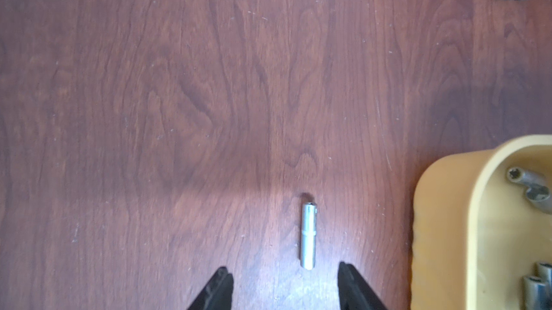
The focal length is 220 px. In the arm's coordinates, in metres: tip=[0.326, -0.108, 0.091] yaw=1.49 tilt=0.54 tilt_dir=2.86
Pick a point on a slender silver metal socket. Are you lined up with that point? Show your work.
Slender silver metal socket: pixel (310, 210)
Going straight down, the gripper lands at: (276, 219)
Gap right in the picture ≈ 0.025 m
Gap up in the picture ≈ 0.009 m
Picture right, in the arm's axes = (cos(yaw), sin(yaw)) = (cos(1.49), sin(1.49)) = (0.081, 0.997)
Picture up, in the arm's axes = (-sin(yaw), cos(yaw)) = (-0.997, 0.081)
Move = gap right · picture right + gap up · picture up = 0.025 · (0.081, 0.997) + 0.009 · (-0.997, 0.081) = (-0.007, 0.026) m
Goal = tip + move = (0.326, -0.108) + (-0.007, 0.026) = (0.319, -0.082) m
Length of the move = √((-0.007)² + 0.026²) = 0.027 m
Lined up (within 0.02 m)? 0.027 ≥ 0.02, so no
